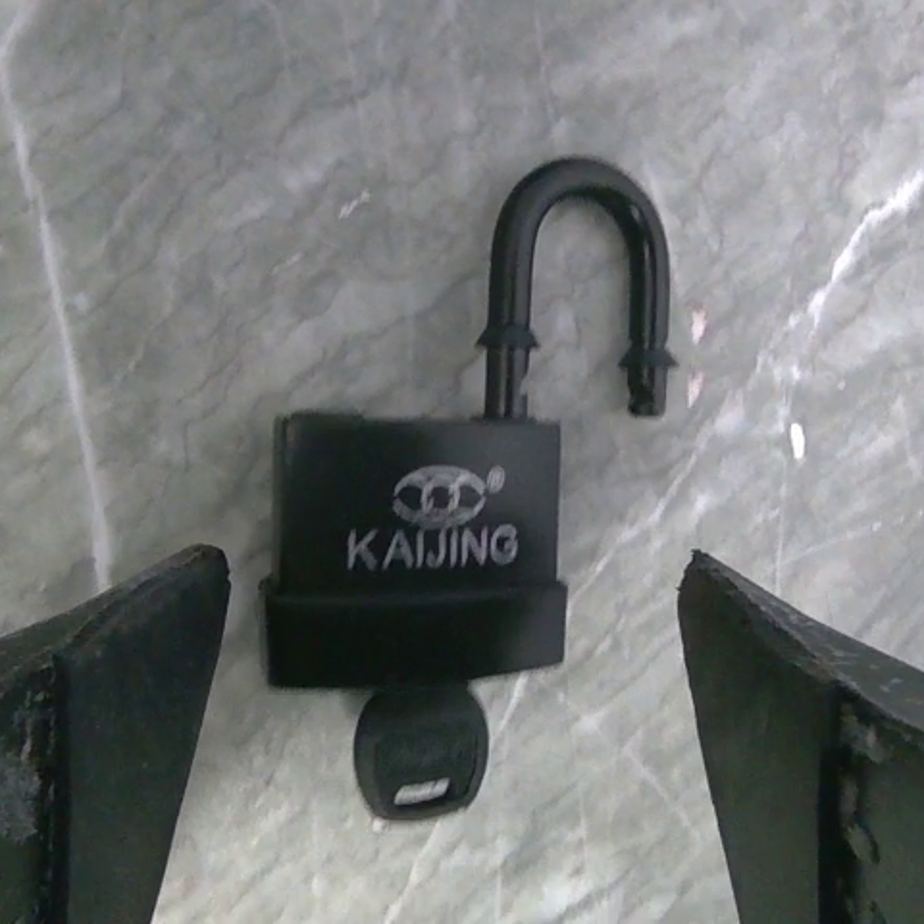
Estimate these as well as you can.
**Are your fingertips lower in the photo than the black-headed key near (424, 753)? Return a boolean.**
false

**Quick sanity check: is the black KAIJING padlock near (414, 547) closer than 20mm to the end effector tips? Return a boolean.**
true

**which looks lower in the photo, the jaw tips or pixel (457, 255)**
the jaw tips

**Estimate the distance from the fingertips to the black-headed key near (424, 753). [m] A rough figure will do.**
0.04m

